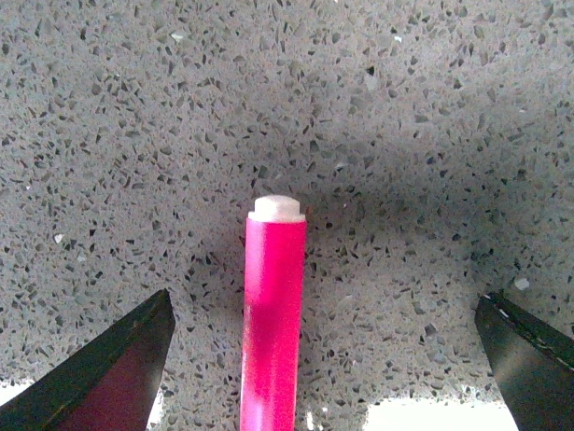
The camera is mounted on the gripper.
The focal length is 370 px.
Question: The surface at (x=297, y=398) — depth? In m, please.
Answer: Around 0.11 meters.

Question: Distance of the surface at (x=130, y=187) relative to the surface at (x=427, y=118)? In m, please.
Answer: About 0.08 meters.

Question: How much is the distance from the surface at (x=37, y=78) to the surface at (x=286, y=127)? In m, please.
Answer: 0.07 meters

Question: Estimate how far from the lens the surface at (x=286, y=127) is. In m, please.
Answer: The camera is 0.10 meters from the surface at (x=286, y=127).

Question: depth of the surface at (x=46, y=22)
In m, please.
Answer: It's roughly 0.10 meters from the lens.

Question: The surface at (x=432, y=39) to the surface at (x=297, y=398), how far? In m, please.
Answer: Somewhere around 0.11 meters.

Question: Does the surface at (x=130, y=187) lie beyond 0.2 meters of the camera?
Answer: No

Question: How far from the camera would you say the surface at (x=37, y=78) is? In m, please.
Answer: It's roughly 0.11 meters from the lens.

